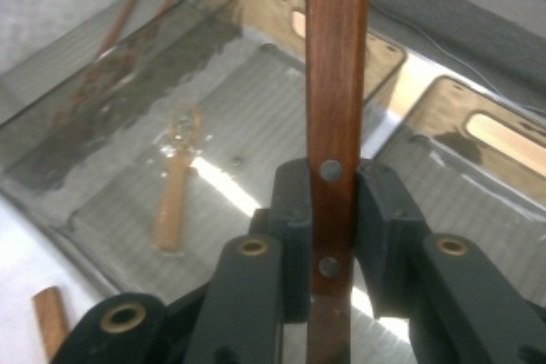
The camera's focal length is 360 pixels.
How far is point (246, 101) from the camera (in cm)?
35.0
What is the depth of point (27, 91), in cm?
35.5
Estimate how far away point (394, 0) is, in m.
1.614
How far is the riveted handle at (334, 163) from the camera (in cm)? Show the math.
Real size ≈ 1.1 cm
Edge pixels: (309, 163), (358, 163)
Size in the image = 358 - 309 = 49 px
Depth = focal length * real size / size in the image = 360 * 1.1 / 49 = 8.1 cm
